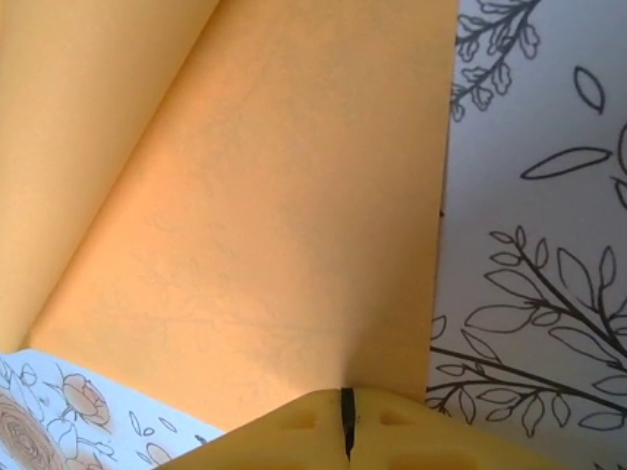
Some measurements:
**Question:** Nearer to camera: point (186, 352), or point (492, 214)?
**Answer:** point (492, 214)

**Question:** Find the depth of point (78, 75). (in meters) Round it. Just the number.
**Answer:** 0.08

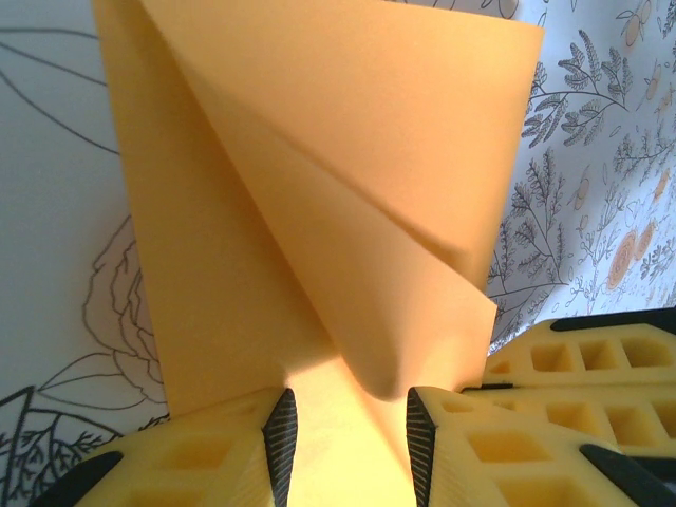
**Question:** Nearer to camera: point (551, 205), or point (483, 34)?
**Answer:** point (483, 34)

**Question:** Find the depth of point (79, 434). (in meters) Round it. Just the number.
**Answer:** 0.07

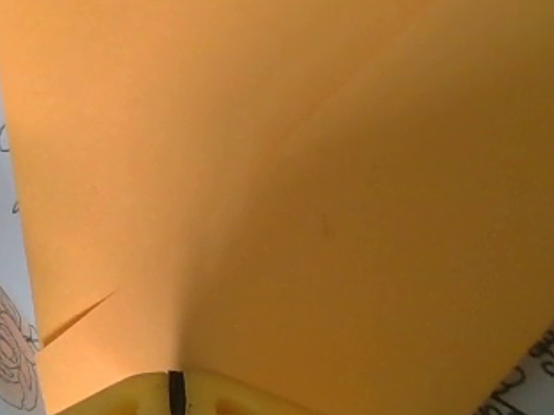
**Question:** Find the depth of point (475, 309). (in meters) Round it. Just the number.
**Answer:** 0.06

